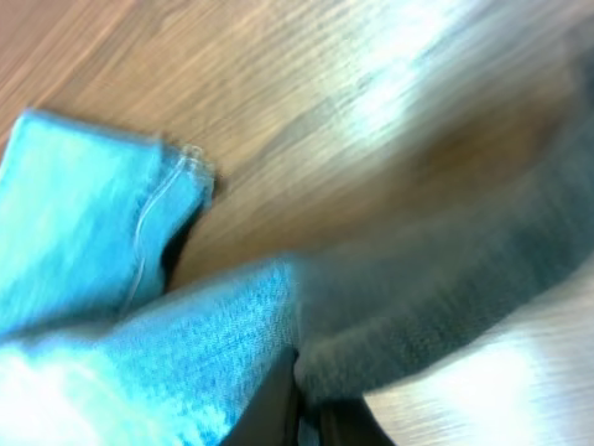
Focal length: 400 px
[request] Find which of the surface at (282, 409) and the surface at (557, 315) lies farther from the camera. Use a full sentence.
[reply] Between the surface at (557, 315) and the surface at (282, 409), the one that lies farther from the camera is the surface at (557, 315).
[request] Along the viewing direction, how far away is the surface at (316, 181)? Use a full sentence.
[reply] Relative to the camera, the surface at (316, 181) sits at a depth of 21.9 centimetres.
[request] Camera-wise, the surface at (464, 169) or the surface at (194, 167), which is closer? Use a full sentence.
[reply] Measured from the camera, the closer of the surface at (464, 169) and the surface at (194, 167) is the surface at (464, 169).
